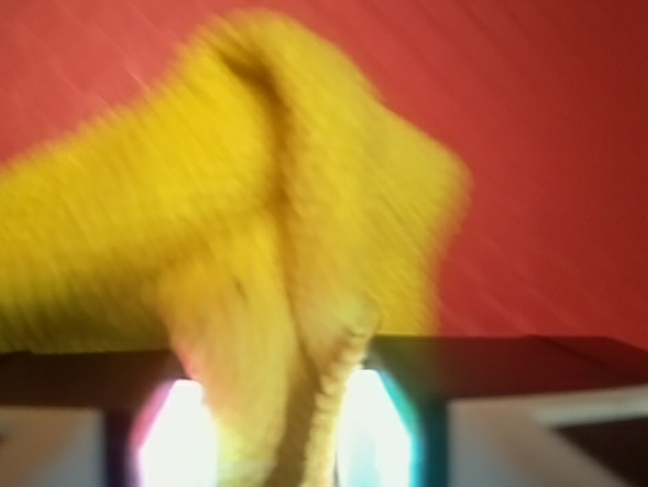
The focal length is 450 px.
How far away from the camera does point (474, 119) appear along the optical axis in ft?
0.29

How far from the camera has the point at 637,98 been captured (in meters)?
0.11

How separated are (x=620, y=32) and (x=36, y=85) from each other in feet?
0.41

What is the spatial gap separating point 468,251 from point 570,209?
0.088 ft

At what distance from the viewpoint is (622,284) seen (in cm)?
10.2

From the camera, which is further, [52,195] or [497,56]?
[497,56]

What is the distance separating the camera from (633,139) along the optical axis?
105 mm

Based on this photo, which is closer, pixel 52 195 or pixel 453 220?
pixel 52 195

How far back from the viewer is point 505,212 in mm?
92

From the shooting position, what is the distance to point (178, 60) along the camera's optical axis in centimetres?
6.9

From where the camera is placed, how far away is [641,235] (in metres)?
0.10

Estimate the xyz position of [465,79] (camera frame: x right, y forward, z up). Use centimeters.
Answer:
(2.8, 8.9, 3.2)

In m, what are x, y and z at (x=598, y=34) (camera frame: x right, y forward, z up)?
(0.063, 0.103, 0.047)

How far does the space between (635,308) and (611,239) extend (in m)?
0.02

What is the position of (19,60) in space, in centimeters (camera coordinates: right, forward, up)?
(-4.6, 6.0, 2.8)

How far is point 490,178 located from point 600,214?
0.03 metres

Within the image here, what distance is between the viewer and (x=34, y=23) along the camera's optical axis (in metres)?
0.06

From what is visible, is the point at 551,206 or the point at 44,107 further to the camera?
the point at 551,206

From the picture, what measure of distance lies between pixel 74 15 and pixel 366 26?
0.05 m

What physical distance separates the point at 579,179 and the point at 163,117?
85mm

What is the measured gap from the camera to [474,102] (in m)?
0.09
